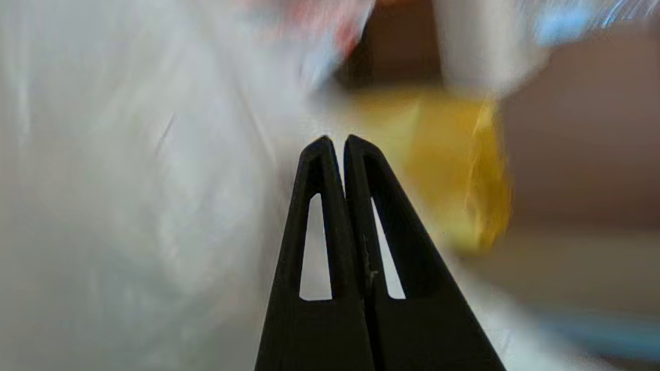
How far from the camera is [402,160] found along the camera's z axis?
2.282ft

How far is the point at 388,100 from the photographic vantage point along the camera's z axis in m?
0.670

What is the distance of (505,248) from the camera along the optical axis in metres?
0.739

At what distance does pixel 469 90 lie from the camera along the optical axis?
0.599 m

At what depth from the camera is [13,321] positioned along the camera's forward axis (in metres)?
0.456

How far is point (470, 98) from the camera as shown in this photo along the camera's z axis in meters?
0.608

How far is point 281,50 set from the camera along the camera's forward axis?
533 mm
